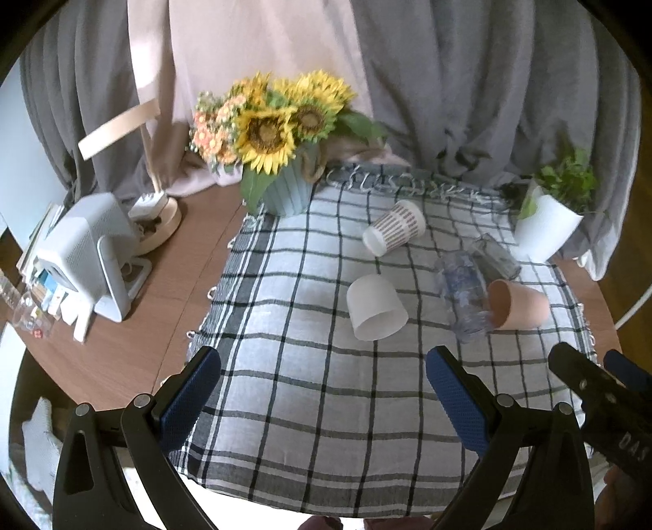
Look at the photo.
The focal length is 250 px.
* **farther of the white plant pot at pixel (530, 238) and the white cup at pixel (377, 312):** white plant pot
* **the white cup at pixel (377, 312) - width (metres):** 0.06
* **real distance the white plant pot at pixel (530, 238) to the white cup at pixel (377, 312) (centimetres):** 41
